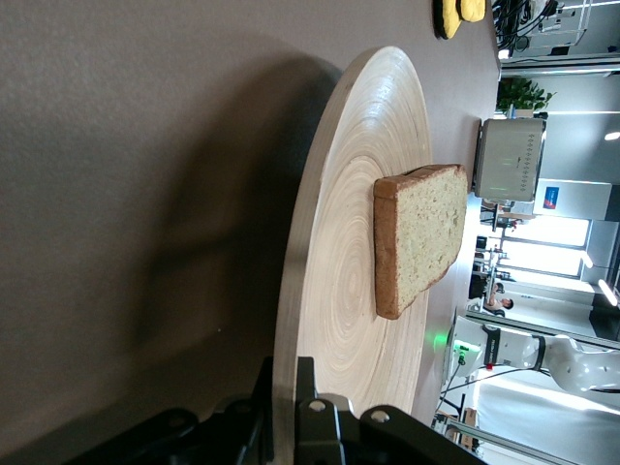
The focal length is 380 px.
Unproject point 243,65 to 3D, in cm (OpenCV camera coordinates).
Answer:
(-2.9, -7.1, 15.4)

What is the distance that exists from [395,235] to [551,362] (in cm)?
111.9

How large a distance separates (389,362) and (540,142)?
0.987 meters

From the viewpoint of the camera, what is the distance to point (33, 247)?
0.304ft

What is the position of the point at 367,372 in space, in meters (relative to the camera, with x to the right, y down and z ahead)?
(0.045, 0.112, 0.310)

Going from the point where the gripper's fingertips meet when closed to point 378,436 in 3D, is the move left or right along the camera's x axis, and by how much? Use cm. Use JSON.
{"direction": "right", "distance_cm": 2.8}

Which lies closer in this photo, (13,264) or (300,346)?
(13,264)

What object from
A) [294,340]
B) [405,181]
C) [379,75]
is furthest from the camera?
[405,181]

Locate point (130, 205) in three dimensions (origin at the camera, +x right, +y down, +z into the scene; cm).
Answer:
(-5.6, -1.0, 11.5)

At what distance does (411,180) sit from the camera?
0.928ft

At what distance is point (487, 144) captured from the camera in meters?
1.135

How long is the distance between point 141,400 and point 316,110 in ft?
0.549

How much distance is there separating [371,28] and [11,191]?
26.1 cm

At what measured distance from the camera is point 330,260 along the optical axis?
0.737 ft

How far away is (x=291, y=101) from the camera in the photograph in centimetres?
19.1

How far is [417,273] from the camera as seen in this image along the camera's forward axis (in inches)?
12.83

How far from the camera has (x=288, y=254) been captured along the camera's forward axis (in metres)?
0.132

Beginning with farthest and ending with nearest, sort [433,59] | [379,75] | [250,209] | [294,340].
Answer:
1. [433,59]
2. [379,75]
3. [250,209]
4. [294,340]

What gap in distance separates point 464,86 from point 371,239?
24.30 inches

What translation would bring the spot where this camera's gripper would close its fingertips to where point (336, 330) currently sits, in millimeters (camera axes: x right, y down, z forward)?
(26, 0, 84)

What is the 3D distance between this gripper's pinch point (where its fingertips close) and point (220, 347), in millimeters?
34

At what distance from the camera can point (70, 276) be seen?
0.102m

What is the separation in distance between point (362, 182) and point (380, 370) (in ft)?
0.572

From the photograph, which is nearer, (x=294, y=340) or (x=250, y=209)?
(x=294, y=340)

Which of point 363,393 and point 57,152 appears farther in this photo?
point 363,393

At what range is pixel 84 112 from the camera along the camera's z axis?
0.099 meters

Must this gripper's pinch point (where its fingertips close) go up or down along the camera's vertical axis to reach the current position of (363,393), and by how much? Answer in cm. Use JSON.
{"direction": "down", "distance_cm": 6.4}
